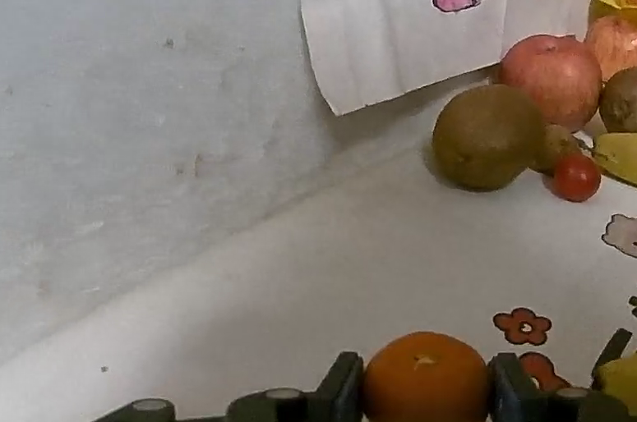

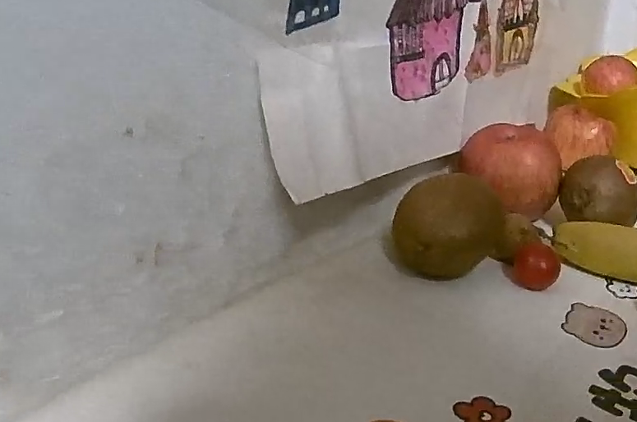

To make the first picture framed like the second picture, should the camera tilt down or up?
up

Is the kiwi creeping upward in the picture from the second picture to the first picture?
yes

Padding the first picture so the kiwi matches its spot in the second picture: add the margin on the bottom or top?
top

